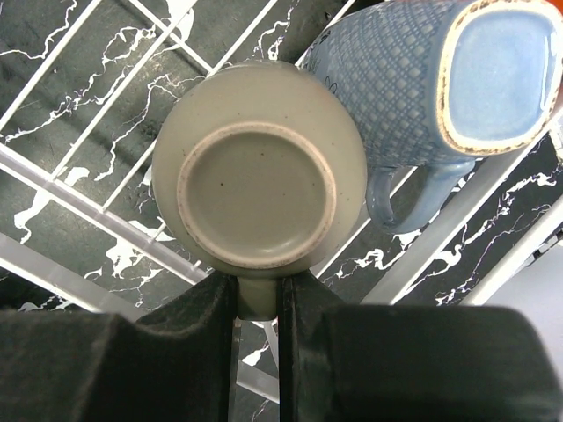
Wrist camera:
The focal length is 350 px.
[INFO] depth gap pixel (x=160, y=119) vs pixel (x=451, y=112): 11cm
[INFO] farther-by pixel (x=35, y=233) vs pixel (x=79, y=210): 5cm
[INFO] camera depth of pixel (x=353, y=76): 12cm
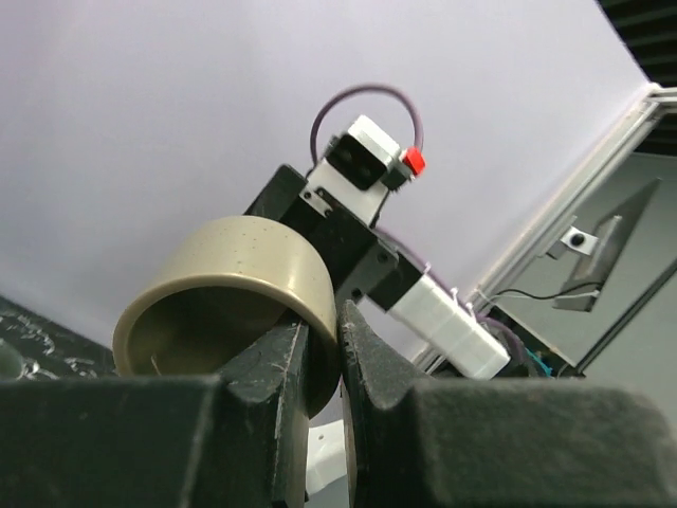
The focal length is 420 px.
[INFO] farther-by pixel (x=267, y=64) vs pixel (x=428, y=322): 15cm
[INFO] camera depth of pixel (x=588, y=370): 256cm
